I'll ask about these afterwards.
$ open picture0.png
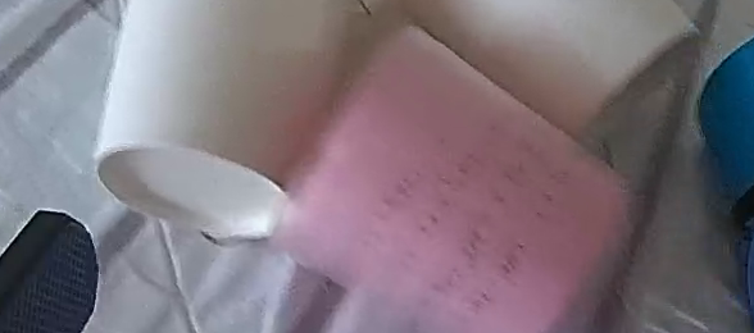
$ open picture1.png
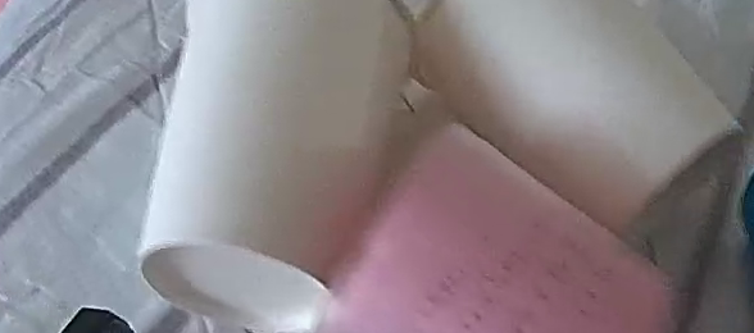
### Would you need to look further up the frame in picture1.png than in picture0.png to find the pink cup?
No

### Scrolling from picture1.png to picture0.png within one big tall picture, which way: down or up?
Down

